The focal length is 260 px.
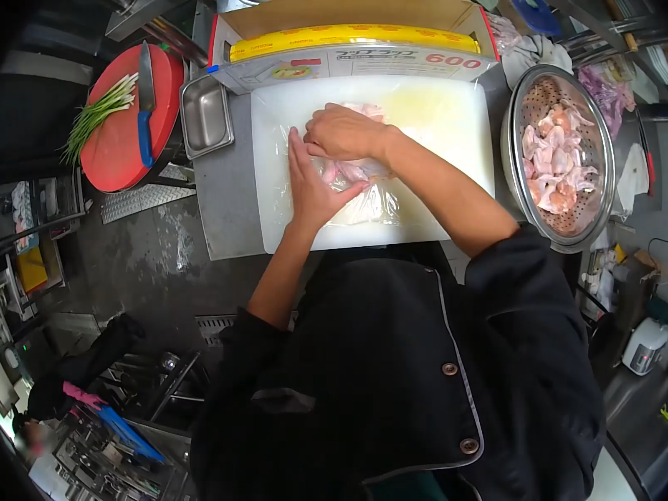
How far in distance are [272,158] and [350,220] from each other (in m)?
0.196

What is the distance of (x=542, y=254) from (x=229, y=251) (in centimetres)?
55.1

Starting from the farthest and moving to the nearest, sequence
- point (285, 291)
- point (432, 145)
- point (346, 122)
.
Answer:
point (432, 145) > point (285, 291) > point (346, 122)

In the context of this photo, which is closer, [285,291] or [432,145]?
[285,291]

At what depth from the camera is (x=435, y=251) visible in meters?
0.525

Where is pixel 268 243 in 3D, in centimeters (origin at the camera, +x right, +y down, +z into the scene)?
(-13.5, -1.3, 51.4)

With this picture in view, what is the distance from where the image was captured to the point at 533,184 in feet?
1.386

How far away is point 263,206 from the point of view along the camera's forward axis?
0.495m

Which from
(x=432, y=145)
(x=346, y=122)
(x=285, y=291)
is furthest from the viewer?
(x=432, y=145)

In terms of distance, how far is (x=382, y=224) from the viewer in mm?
483

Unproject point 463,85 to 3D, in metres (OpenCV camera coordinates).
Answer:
(0.267, -0.351, 0.408)

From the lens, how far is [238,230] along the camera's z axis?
51.7 centimetres

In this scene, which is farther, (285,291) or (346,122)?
(285,291)

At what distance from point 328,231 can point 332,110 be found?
0.229m

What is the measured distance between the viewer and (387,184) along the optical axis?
18.53 inches

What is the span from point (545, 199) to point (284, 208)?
612 millimetres

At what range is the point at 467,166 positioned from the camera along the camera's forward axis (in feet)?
1.518

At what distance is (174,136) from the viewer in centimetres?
47.3

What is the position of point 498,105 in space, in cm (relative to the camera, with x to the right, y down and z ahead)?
(38.1, -34.5, 43.9)

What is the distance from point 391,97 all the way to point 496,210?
0.325 m

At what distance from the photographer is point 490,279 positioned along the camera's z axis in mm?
242

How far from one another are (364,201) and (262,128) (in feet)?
0.816
